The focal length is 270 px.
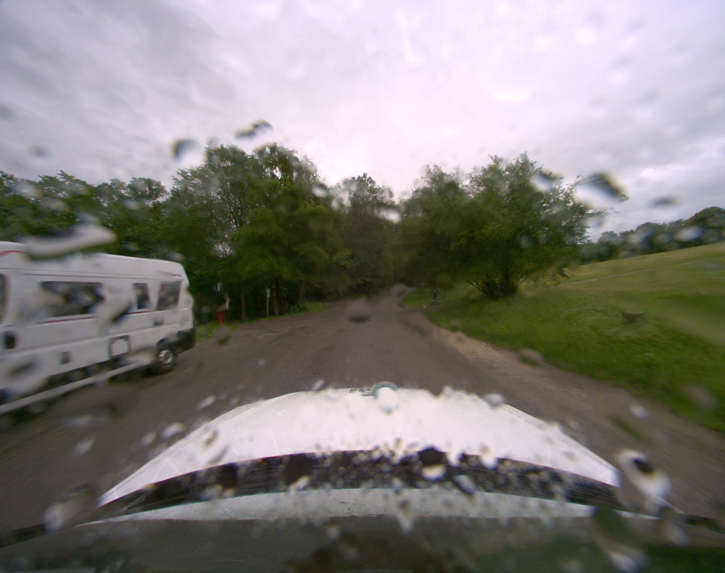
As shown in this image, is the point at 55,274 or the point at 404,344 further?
the point at 404,344

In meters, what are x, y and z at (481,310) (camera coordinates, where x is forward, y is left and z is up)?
(11.13, -4.67, -1.05)

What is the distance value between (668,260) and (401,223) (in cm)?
2243

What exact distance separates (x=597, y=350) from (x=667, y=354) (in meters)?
1.18

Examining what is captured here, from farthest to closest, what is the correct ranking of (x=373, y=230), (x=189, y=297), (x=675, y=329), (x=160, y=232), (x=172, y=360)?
1. (x=373, y=230)
2. (x=160, y=232)
3. (x=189, y=297)
4. (x=172, y=360)
5. (x=675, y=329)

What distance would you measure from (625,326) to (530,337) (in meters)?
2.01

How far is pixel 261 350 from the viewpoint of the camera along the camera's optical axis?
278 inches

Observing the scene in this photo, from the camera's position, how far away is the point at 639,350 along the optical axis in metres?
4.87

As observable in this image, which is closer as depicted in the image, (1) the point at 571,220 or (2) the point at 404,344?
(2) the point at 404,344

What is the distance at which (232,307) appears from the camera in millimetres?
29315

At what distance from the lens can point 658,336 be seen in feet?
16.1

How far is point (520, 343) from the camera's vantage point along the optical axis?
7.37 meters

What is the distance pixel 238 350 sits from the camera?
744 cm

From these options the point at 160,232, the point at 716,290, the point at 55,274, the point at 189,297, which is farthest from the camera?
the point at 160,232

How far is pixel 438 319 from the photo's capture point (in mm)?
12502

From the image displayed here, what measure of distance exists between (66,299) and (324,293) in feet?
106

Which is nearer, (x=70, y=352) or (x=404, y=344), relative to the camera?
(x=70, y=352)

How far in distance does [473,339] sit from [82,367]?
8.86 metres

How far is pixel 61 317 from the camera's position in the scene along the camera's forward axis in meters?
3.86

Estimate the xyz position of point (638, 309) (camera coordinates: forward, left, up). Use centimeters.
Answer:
(576, -575, -52)

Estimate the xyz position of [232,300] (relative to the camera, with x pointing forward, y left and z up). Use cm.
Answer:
(3081, 1533, -170)

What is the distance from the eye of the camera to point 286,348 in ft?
23.6

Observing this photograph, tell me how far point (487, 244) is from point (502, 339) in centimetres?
487
